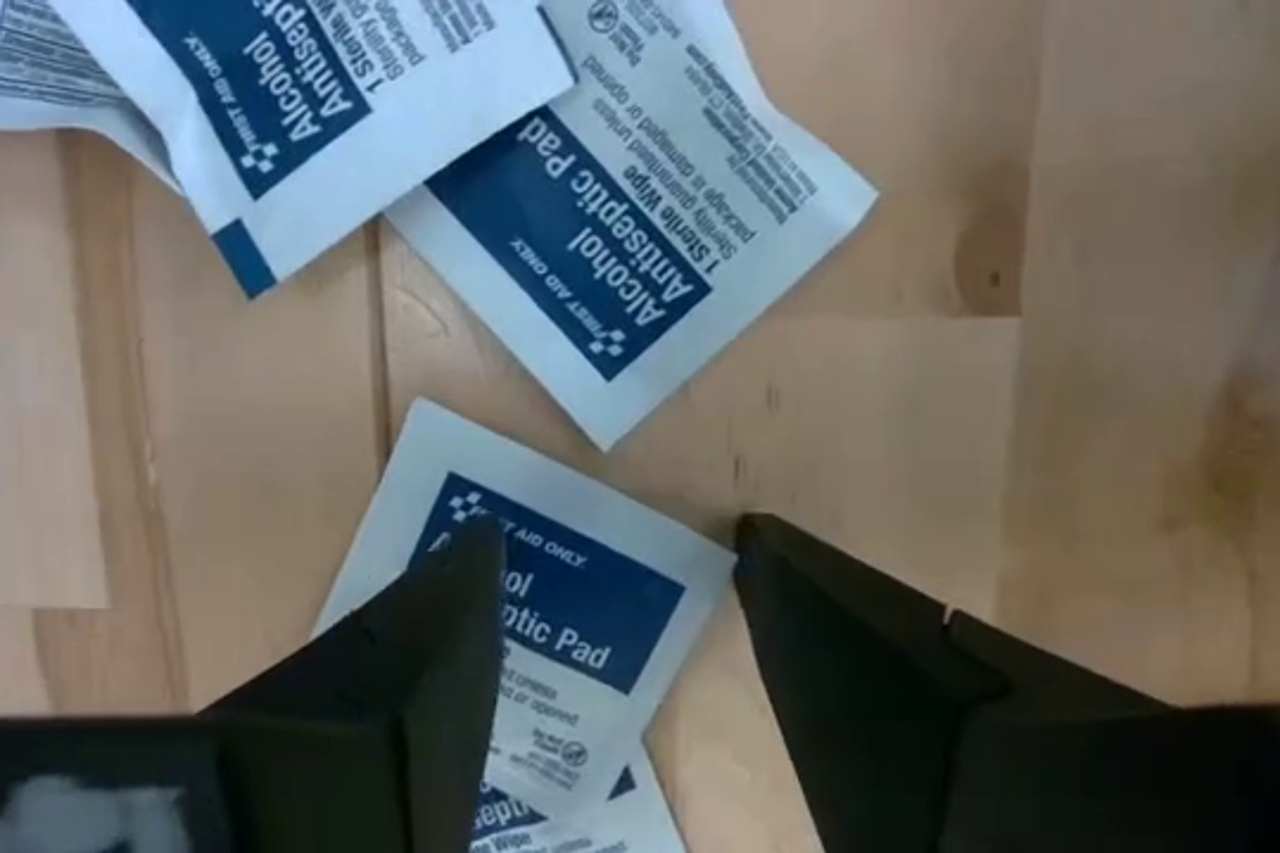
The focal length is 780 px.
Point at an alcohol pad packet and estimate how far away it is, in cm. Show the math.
Position in the image: (618, 229)
Edges: (482, 320), (752, 70)
Apparent size = √((752 − 482)² + (320 − 70)²) = 368 px
Actual size ≈ 4.6 cm
Depth = focal length × actual size / apparent size = 780 × 4.6 / 368 = 9.7 cm
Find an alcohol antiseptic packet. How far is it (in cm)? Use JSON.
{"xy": [314, 98], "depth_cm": 9.2}
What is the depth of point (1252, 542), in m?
0.104
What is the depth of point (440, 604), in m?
0.077
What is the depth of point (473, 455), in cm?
10.7
